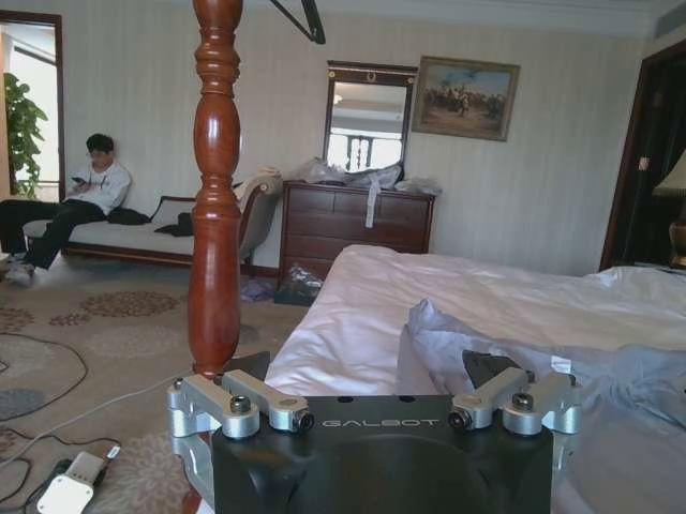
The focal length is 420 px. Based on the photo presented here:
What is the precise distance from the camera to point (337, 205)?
3.291 meters

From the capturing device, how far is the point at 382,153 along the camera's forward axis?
11.963ft

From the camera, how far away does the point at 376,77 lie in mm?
3522

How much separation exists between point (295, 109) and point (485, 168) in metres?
1.728

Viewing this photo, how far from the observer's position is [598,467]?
0.465 metres

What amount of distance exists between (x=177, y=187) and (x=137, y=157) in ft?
1.486

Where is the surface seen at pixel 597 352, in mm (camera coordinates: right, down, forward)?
(369, 132, 613)

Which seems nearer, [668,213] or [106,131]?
[668,213]

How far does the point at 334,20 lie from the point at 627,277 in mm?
3047

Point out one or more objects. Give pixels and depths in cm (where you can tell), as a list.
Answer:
- red wooden post [215, 193]: 73.9 cm
- bed [430, 293]

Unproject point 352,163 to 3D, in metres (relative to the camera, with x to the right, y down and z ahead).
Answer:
(0.058, -0.864, 3.674)

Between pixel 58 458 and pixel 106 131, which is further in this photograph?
pixel 106 131

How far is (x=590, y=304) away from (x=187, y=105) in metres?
3.622

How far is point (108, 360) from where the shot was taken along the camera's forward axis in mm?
1956

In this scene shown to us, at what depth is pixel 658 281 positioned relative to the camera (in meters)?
1.477

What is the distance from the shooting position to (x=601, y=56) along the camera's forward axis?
11.246 feet

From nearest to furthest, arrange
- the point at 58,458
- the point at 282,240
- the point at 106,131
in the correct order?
1. the point at 58,458
2. the point at 282,240
3. the point at 106,131

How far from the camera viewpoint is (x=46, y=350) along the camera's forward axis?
1989 millimetres
